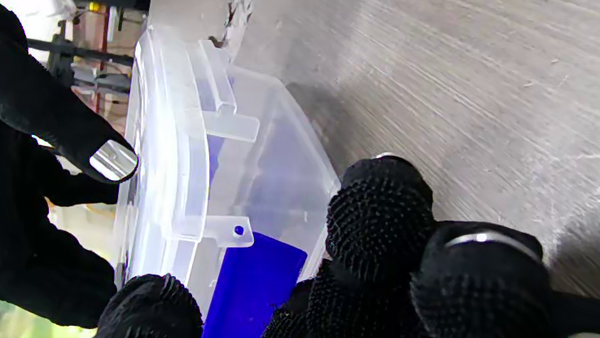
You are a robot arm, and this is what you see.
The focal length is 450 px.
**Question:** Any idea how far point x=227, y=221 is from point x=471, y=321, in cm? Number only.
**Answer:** 14.4

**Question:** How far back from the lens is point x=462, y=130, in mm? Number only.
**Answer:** 129

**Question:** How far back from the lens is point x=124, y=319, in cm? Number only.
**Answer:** 11.7

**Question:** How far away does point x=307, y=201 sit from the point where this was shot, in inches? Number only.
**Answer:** 8.9

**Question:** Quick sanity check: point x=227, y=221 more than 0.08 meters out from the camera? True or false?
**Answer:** True.

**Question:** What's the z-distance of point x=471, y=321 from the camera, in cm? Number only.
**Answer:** 8.1

